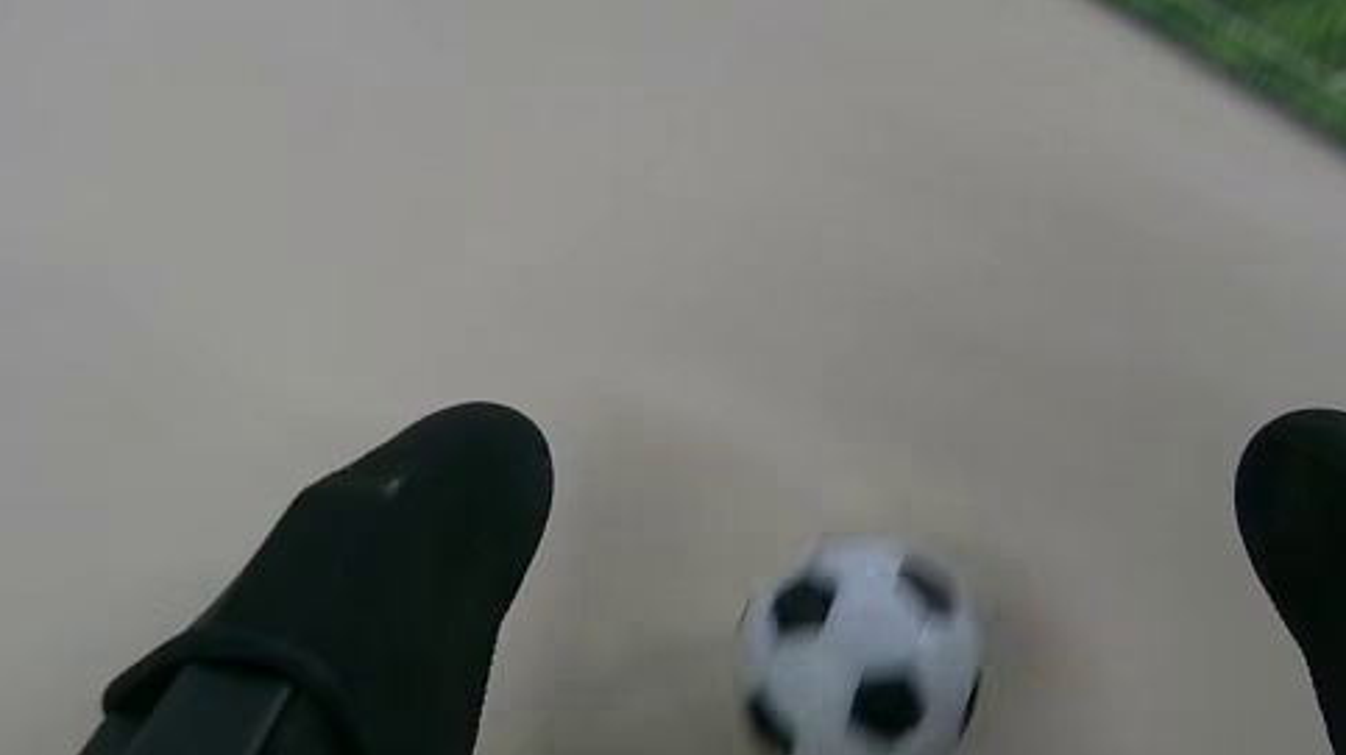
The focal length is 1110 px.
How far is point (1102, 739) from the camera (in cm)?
11.2
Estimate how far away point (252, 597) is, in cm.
6.6
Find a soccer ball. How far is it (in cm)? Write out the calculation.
Pixel: (862, 647)
Endpoints: (739, 665), (979, 665)
Apparent size = 979 - 739 = 240 px
True size ~ 2.1 cm
Depth = focal length * true size / apparent size = 1110 * 2.1 / 240 = 9.7 cm
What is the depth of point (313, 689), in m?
0.063
